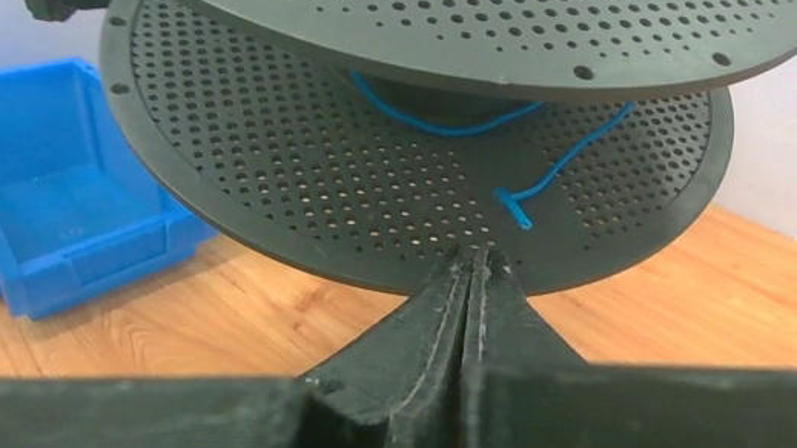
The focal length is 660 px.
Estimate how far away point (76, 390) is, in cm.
3.3
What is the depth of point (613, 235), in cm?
16.4
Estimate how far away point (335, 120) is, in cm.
17.4
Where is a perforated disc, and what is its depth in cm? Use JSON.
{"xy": [350, 194], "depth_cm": 16.1}
